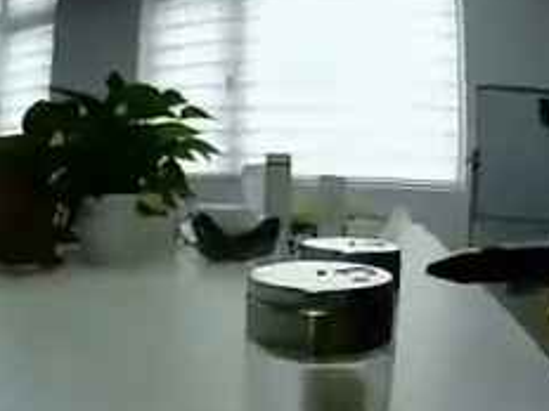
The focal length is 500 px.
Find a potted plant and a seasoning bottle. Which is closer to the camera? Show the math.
Potted plant: at (110, 152), depth ≈ 87.5 cm
Seasoning bottle: at (320, 317), depth ≈ 16.4 cm
Depths: 16.4 < 87.5
Closer: seasoning bottle
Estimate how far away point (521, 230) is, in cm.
198.3
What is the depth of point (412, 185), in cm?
237.4
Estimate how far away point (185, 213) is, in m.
1.124
